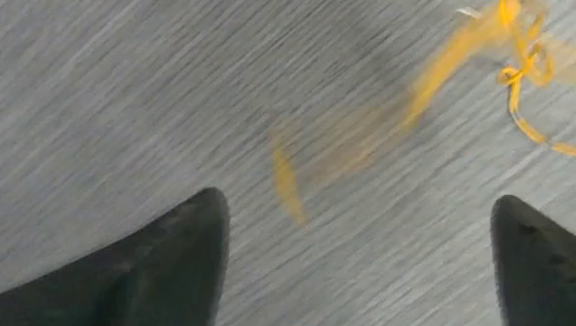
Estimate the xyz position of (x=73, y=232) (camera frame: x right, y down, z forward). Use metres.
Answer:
(-0.069, 0.023, 0.209)

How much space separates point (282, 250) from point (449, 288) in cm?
5.9

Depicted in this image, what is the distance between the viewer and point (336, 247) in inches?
7.94

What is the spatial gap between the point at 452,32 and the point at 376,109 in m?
0.033

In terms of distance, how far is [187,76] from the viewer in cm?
18.5

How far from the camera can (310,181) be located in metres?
0.194

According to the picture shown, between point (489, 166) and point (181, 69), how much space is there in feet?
0.330

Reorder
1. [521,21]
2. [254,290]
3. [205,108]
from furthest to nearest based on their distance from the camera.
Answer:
1. [254,290]
2. [205,108]
3. [521,21]

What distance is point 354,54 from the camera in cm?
17.7

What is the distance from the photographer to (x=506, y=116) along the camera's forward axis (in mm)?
179

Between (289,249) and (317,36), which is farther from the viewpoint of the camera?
(289,249)

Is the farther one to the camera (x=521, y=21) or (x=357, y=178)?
(x=357, y=178)

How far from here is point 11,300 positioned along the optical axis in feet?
0.287

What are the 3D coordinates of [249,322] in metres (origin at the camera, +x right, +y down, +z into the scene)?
(-0.013, 0.056, 0.216)

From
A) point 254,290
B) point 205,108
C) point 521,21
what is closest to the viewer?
point 521,21

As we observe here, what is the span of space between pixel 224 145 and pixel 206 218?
47mm

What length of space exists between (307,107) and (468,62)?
0.051 m

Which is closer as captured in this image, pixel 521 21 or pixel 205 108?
pixel 521 21

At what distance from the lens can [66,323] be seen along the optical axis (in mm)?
83

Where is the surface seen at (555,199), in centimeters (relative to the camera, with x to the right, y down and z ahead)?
(8.8, 1.2, 18.7)

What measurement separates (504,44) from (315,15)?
0.187 ft

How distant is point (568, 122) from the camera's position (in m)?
0.177

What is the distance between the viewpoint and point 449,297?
0.673 ft
